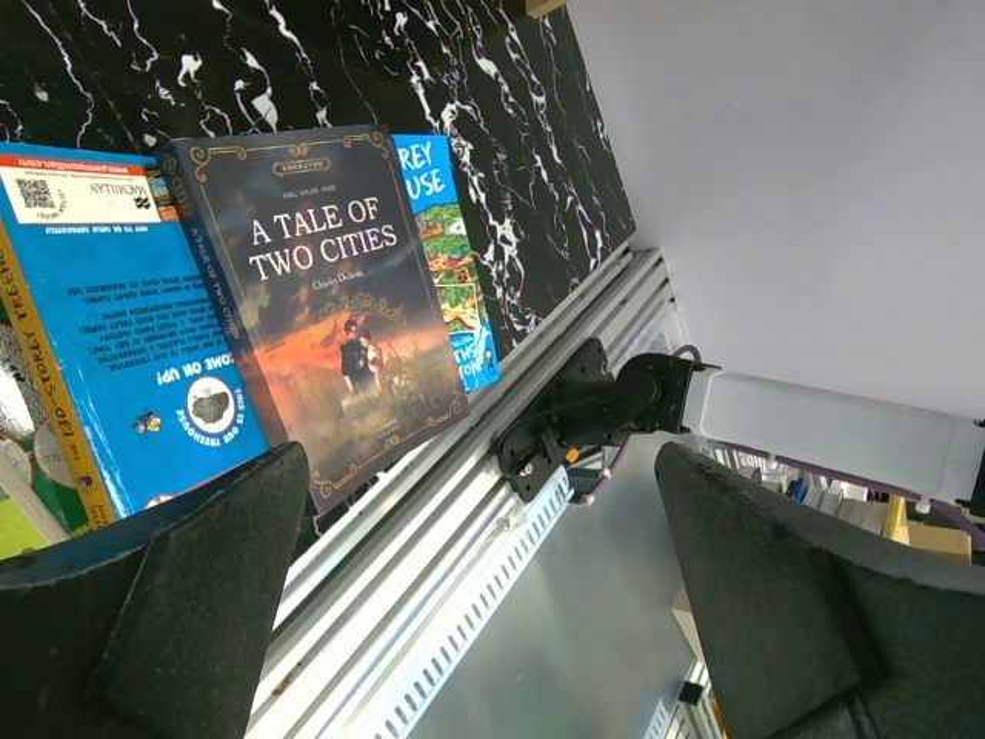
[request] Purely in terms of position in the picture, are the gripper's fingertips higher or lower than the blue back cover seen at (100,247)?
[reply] lower
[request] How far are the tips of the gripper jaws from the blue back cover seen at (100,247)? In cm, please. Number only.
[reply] 22.6
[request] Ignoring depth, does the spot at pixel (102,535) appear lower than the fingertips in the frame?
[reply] yes
